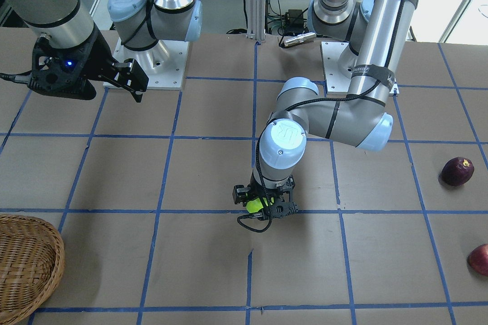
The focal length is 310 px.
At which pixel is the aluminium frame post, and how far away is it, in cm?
(255, 8), 108.2 cm
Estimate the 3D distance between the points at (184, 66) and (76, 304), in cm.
77.7
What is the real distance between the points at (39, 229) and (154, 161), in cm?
31.2
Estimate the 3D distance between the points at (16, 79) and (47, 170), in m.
0.552
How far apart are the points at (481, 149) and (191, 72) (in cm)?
98.7
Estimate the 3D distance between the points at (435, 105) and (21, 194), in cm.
128.2
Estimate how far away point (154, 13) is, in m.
0.901
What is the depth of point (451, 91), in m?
1.105
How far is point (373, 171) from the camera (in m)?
0.938
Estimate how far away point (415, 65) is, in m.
1.162
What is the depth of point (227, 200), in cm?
86.5
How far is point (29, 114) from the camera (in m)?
0.983
